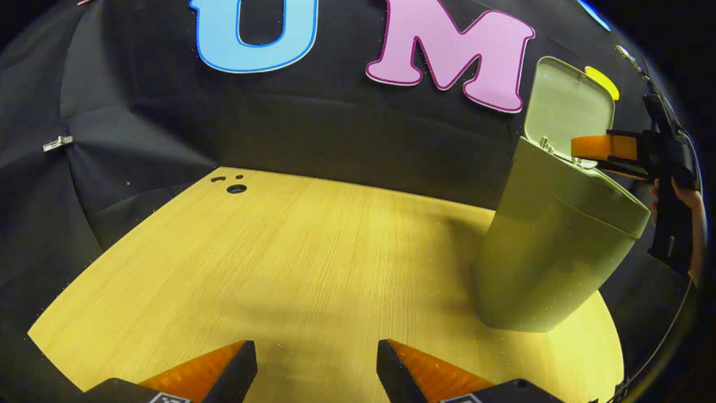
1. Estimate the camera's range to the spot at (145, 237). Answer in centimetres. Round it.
Roughly 39 centimetres.
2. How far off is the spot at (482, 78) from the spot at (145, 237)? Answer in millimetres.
Around 801 millimetres, point to point.
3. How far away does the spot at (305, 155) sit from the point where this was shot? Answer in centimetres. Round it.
65 centimetres from the camera.
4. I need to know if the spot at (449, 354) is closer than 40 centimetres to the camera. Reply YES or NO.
YES.
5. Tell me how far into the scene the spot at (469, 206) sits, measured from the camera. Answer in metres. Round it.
0.74 metres.
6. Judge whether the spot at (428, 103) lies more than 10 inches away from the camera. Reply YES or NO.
YES.
